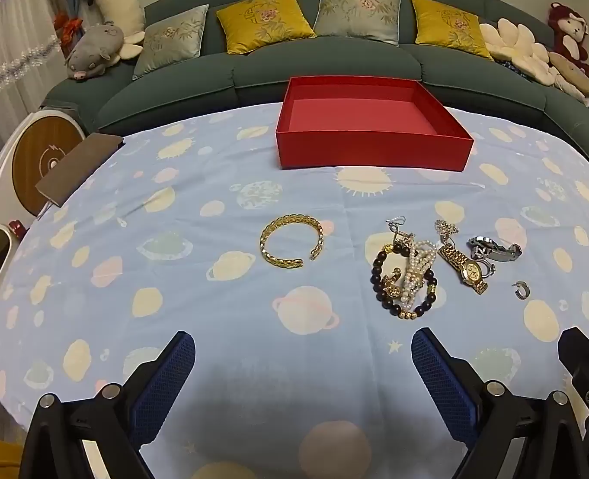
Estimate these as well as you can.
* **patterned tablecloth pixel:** (174, 228)
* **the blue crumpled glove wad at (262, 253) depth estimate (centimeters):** No blue crumpled glove wad visible
